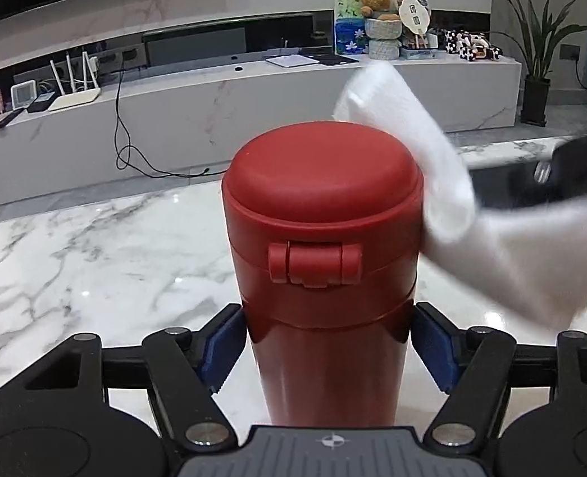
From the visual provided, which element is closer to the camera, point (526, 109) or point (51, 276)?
point (51, 276)

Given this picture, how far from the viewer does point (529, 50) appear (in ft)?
5.225

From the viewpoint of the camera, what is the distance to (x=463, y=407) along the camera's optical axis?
0.068 metres

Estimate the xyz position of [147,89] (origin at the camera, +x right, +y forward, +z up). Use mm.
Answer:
(-528, 1362, 519)

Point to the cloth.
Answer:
(448, 196)

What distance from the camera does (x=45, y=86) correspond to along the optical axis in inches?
55.92

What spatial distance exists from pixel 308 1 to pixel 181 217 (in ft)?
4.612

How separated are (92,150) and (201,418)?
1.535m

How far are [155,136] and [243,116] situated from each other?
32.7 cm

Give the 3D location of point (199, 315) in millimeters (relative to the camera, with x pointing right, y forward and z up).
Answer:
(-75, 324, -61)

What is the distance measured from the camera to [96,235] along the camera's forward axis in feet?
1.402

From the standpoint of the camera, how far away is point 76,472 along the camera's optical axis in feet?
0.165

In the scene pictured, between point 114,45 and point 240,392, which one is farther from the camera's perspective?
point 114,45

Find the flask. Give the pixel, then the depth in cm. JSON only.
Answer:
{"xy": [324, 253], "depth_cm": 10.5}

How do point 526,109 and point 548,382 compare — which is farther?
point 526,109

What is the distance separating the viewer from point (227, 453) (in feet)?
0.198

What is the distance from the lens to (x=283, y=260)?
0.352 feet

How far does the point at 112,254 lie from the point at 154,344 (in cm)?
33.7

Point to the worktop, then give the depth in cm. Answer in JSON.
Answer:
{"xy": [66, 253], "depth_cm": 40.3}

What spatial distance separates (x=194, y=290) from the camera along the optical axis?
13.74 inches
